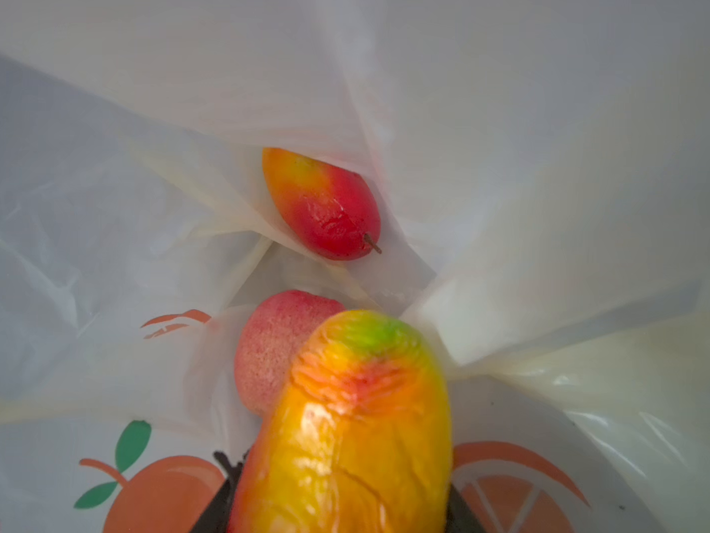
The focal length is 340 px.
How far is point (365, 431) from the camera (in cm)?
6.4
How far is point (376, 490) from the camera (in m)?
0.061
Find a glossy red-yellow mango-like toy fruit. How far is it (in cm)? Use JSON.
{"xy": [324, 200], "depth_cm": 15.9}
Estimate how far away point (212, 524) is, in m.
0.065
